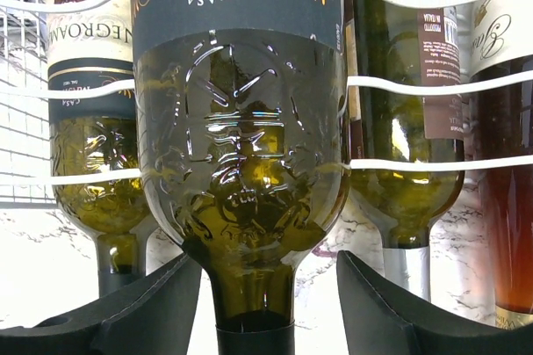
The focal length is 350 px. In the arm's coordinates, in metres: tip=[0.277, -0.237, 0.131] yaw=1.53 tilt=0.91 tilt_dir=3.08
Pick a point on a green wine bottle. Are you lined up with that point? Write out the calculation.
Green wine bottle: at (237, 158)
Going straight down, the gripper lands at: (268, 258)
Gap right in the picture ≈ -0.007 m
Gap up in the picture ≈ 0.032 m
Picture right, in the arm's axes = (cos(yaw), sin(yaw)) = (cos(1.53), sin(1.53)) = (0.041, 0.999)
Picture up, in the arm's axes = (-sin(yaw), cos(yaw)) = (-0.999, 0.041)
Move = gap right · picture right + gap up · picture up = -0.007 · (0.041, 0.999) + 0.032 · (-0.999, 0.041) = (-0.032, -0.006) m
Goal = tip + move = (0.277, -0.237) + (-0.032, -0.006) = (0.245, -0.243) m
Length of the move = √((-0.032)² + (-0.006)²) = 0.033 m
Lined up (within 0.02 m)? 0.033 ≥ 0.02, so no
